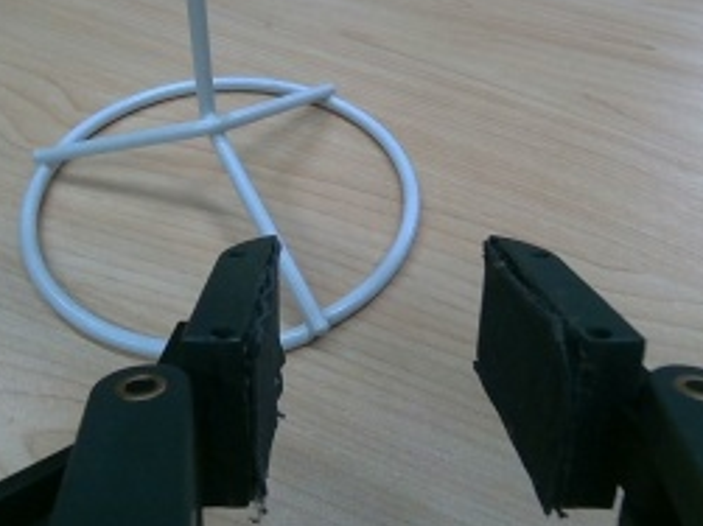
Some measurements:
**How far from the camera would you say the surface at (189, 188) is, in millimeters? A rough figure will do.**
215

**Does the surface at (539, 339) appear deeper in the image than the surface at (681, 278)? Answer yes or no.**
No.

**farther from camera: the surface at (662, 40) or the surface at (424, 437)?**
surface at (662, 40)

